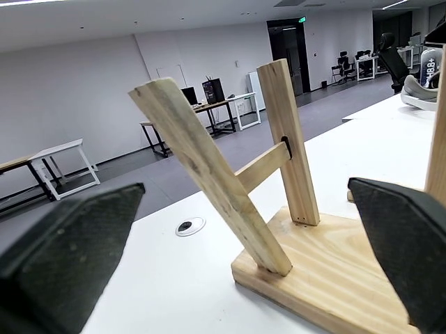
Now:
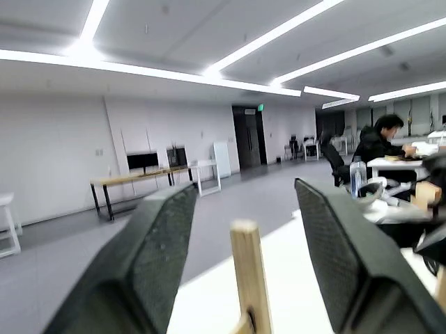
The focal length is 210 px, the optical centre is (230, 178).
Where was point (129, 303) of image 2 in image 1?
on the gripper
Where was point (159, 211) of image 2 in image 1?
on the gripper
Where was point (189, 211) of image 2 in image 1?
on the gripper
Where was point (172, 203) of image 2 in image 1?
on the gripper
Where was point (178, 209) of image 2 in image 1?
on the gripper
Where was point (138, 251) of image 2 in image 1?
on the gripper
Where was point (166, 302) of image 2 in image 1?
on the gripper
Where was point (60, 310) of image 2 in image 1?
on the gripper
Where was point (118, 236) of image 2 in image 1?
on the gripper
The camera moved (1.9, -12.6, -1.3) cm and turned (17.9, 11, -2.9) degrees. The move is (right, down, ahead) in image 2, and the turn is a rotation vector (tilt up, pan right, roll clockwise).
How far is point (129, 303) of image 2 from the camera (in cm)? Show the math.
Same point in image 1: it moves with the camera, so can't triangulate
Depth by eye ≈ 5.5 cm
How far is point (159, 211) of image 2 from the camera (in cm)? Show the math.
Same point in image 1: it moves with the camera, so can't triangulate
Depth by eye ≈ 6.6 cm
